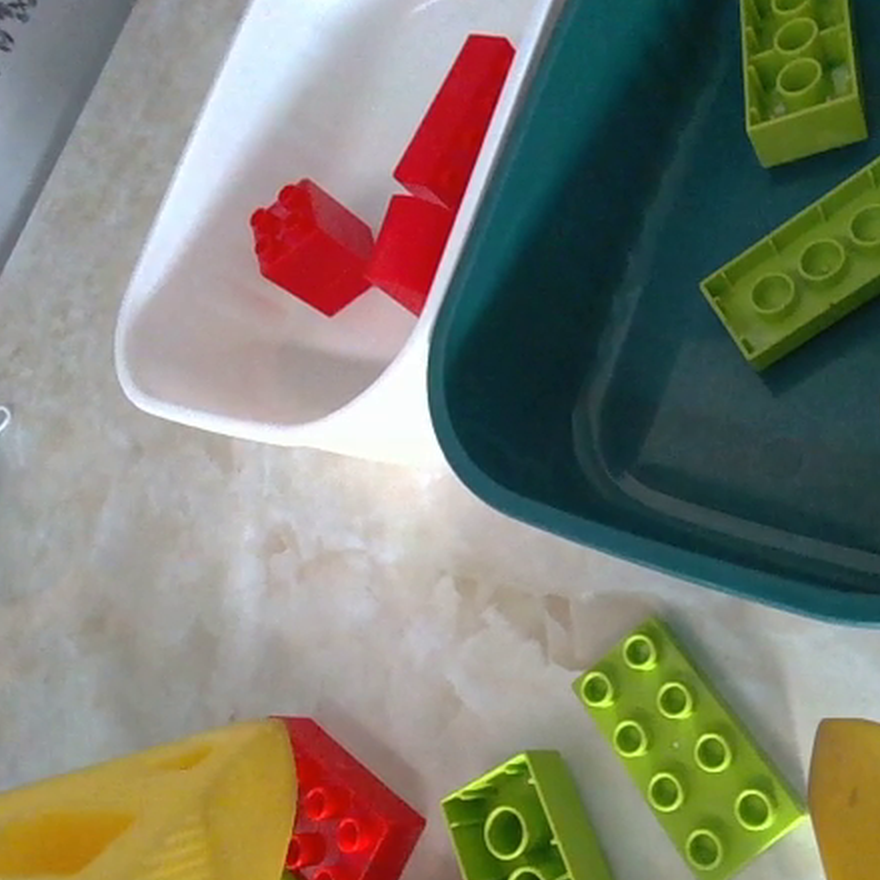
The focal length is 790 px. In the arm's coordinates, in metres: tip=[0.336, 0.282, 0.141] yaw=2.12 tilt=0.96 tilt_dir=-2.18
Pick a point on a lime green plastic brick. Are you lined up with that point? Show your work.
Lime green plastic brick: pixel (715, 793)
Going straight down, the gripper lands at: (806, 772)
Offset right in the picture ≈ -0.021 m
Offset up in the picture ≈ -0.004 m
Picture right, in the arm's axes = (cos(yaw), sin(yaw)) = (cos(2.12), sin(2.12)) = (-0.522, 0.853)
Picture up, in the arm's axes = (-sin(yaw), cos(yaw)) = (-0.853, -0.522)
Move = offset right · picture right + offset up · picture up = -0.021 · (-0.522, 0.853) + (-0.004) · (-0.853, -0.522) = (0.014, -0.016) m
New position = tip + move = (0.336, 0.282) + (0.014, -0.016) = (0.350, 0.266) m
Length of the move = √(0.014² + (-0.016)²) = 0.021 m
Lined up (within 0.02 m)? 0.021 ≥ 0.02, so no
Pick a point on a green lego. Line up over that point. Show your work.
Green lego: pixel (533, 863)
Going straight down, the gripper lands at: (806, 772)
Offset right in the picture ≈ -0.068 m
Offset up in the picture ≈ -0.022 m
Picture right, in the arm's axes = (cos(yaw), sin(yaw)) = (cos(2.12), sin(2.12)) = (-0.522, 0.853)
Picture up, in the arm's axes = (-sin(yaw), cos(yaw)) = (-0.853, -0.522)
Move = offset right · picture right + offset up · picture up = -0.068 · (-0.522, 0.853) + (-0.022) · (-0.853, -0.522) = (0.054, -0.047) m
New position = tip + move = (0.336, 0.282) + (0.054, -0.047) = (0.390, 0.235) m
Length of the move = √(0.054² + (-0.047)²) = 0.072 m
Lined up before the move (within 0.02 m)? 0.072 ≥ 0.02, so no
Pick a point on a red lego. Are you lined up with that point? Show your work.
Red lego: pixel (315, 245)
Going straight down, the gripper lands at: (806, 772)
Offset right in the picture ≈ -0.150 m
Offset up in the picture ≈ 0.190 m
Picture right, in the arm's axes = (cos(yaw), sin(yaw)) = (cos(2.12), sin(2.12)) = (-0.522, 0.853)
Picture up, in the arm's axes = (-sin(yaw), cos(yaw)) = (-0.853, -0.522)
Move = offset right · picture right + offset up · picture up = -0.150 · (-0.522, 0.853) + 0.190 · (-0.853, -0.522) = (-0.084, -0.227) m
New position = tip + move = (0.336, 0.282) + (-0.084, -0.227) = (0.252, 0.055) m
Length of the move = √((-0.084)² + (-0.227)²) = 0.242 m
Lined up (within 0.02 m)? 0.242 ≥ 0.02, so no
